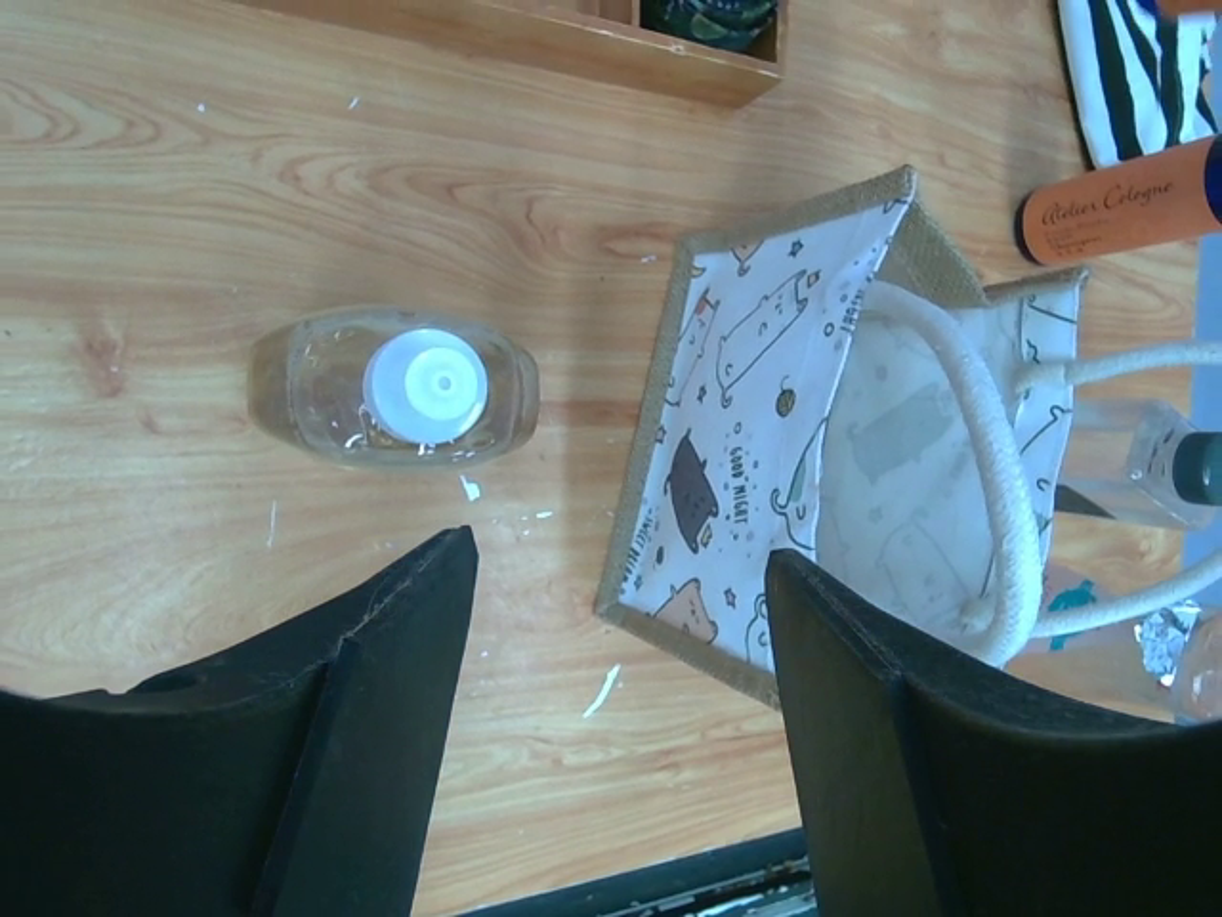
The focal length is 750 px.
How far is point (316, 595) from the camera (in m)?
0.354
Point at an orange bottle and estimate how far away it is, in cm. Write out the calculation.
Location: (1156, 199)
Edges: (1112, 166), (1134, 247)
Apparent size = sqrt((1134 - 1112)^2 + (247 - 166)^2) = 84 px
True size ≈ 5.4 cm
Distance from the camera = focal length * true size / apparent size = 750 * 5.4 / 84 = 48.2 cm
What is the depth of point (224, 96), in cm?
32.6
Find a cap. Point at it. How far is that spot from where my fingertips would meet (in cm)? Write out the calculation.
Where the fingertips would meet: at (619, 558), depth ≈ 14.9 cm
Cap: at (426, 377), depth ≈ 18.0 cm
Ahead = object depth - fingertip depth = 18.0 - 14.9 = 3.1 cm
Right of the fingertips ≈ -4.6 cm
Down from the fingertips ≈ -4.0 cm
Distance = sqrt(ahead^2 + right^2 + down^2) = sqrt(3.1^2 + (-4.6)^2 + (-4.0)^2) = 6.8 cm
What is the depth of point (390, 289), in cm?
36.0
